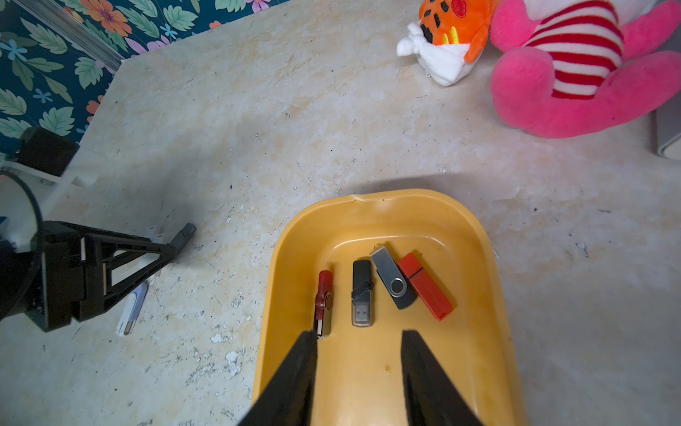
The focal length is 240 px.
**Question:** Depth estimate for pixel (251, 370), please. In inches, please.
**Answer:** 9.3in

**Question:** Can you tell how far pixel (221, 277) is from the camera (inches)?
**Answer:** 11.3in

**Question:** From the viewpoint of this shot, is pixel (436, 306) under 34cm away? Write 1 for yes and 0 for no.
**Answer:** 1

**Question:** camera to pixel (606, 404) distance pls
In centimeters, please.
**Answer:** 15.5cm

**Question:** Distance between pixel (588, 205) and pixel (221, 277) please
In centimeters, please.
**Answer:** 37.0cm

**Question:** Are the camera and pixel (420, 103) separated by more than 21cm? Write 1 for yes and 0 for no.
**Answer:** 1

